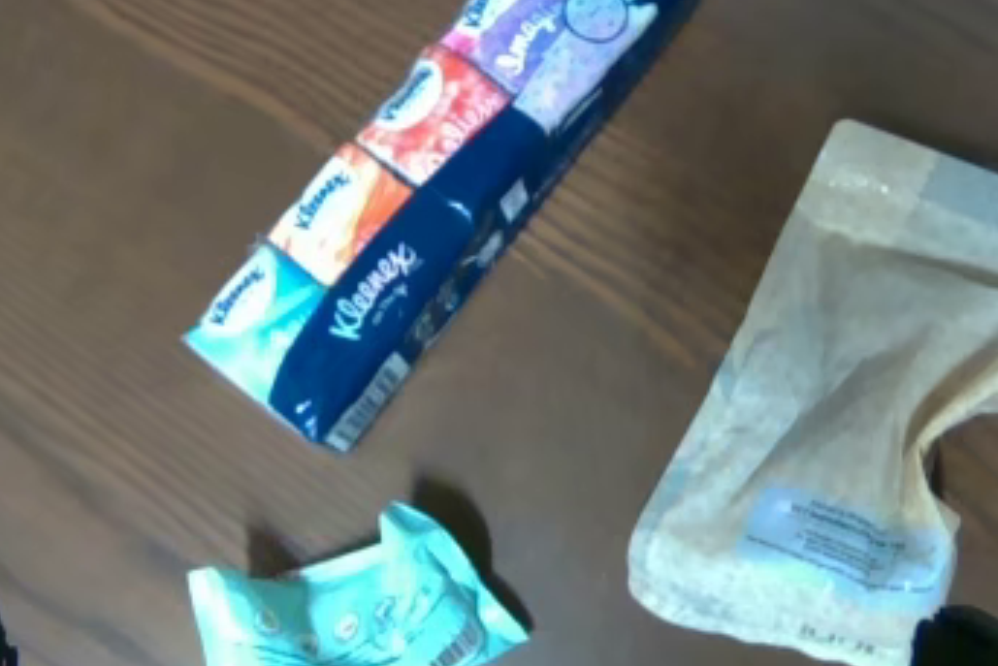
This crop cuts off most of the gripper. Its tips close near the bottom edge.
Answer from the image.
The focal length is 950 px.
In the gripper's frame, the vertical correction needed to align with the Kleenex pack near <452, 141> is 33 mm down.
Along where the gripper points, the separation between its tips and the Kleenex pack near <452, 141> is 305 mm.
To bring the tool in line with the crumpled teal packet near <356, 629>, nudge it left.
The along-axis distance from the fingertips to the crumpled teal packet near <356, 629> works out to 212 mm.
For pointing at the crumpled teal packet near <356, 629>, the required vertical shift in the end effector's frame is down.
